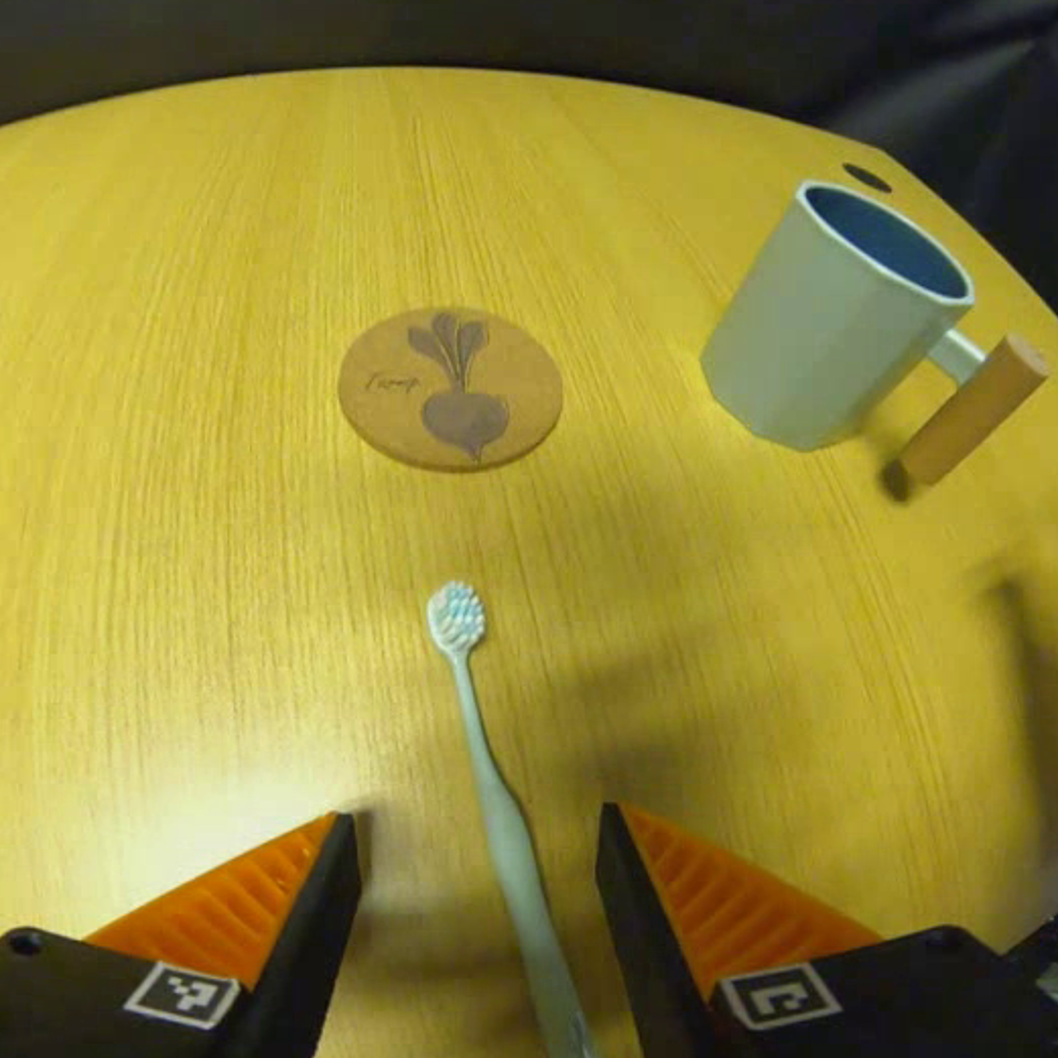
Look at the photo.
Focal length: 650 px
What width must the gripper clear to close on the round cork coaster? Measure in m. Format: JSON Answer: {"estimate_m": 0.080}
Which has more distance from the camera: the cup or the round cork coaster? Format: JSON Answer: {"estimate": "round cork coaster"}
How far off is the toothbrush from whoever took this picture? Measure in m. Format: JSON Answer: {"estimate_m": 0.180}
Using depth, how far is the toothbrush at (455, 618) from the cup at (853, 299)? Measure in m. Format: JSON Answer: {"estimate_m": 0.168}
